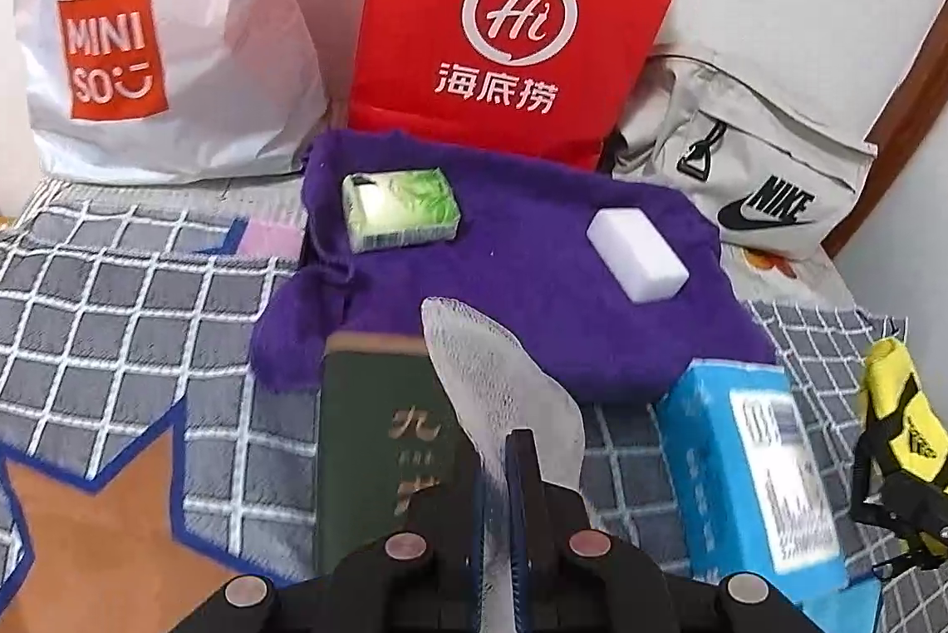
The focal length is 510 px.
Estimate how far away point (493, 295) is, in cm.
34.9
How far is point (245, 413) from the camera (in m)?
0.244
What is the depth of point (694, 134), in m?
0.440
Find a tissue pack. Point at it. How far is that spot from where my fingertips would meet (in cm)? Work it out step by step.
Where the fingertips would meet: at (490, 448), depth ≈ 13.1 cm
Tissue pack: at (402, 210), depth ≈ 33.8 cm
Forward = object depth − fingertip depth = 33.8 − 13.1 = 20.7 cm
Right of the fingertips ≈ -6.0 cm
Down from the fingertips ≈ -10.5 cm
Total distance = √(forward² + right² + down²) = √(20.7² + (-6.0)² + (-10.5)²) = 24.0 cm
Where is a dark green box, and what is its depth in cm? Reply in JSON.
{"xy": [384, 453], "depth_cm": 19.8}
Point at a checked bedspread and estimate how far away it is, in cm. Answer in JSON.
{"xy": [85, 337], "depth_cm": 23.8}
